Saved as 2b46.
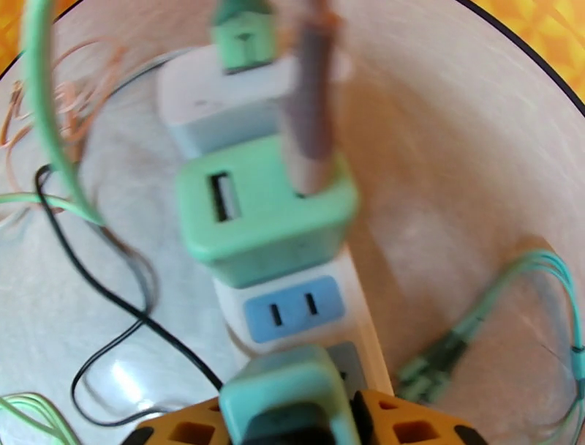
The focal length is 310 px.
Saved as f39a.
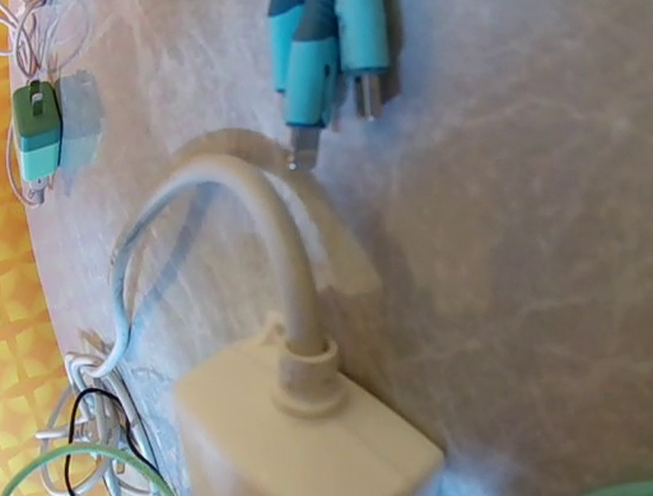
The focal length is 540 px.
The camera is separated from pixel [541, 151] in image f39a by 6.2 centimeters.
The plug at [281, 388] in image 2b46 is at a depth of 5.8 centimeters.
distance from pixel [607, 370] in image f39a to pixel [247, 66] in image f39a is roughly 8.9 centimeters
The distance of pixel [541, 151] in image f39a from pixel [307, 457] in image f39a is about 6.1 centimeters.
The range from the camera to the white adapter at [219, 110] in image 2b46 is 7.2 centimeters.
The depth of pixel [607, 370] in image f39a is 6.1 centimeters.
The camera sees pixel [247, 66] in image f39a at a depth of 10.8 centimeters.
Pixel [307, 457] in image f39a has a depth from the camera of 8.7 centimeters.
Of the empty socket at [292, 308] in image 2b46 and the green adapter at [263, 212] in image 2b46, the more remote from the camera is the empty socket.
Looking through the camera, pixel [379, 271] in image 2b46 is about 13.4 centimeters away.
